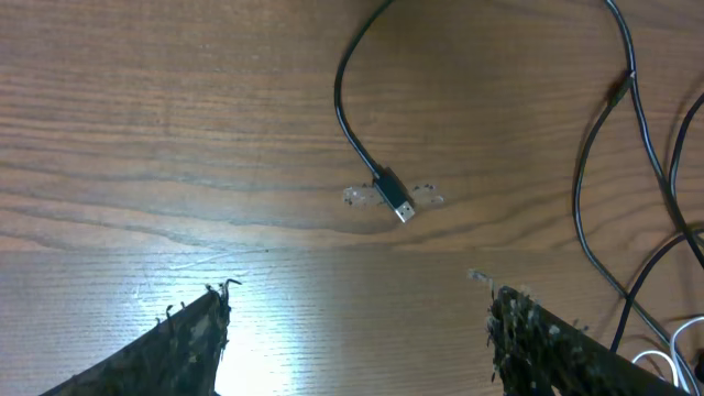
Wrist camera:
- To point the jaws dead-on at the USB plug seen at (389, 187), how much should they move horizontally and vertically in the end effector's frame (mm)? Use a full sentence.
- To line the gripper up with the USB plug seen at (389, 187) in its own frame, it should move 31 mm right and 37 mm down.
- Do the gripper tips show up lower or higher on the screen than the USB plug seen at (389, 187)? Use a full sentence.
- In the camera image, the gripper tips appear lower than the USB plug seen at (389, 187).
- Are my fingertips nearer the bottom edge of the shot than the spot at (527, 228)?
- Yes.
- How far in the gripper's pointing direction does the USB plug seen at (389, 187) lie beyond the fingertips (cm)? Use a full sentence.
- The remaining forward travel before the fingers are even with the USB plug seen at (389, 187) is 18.2 cm.
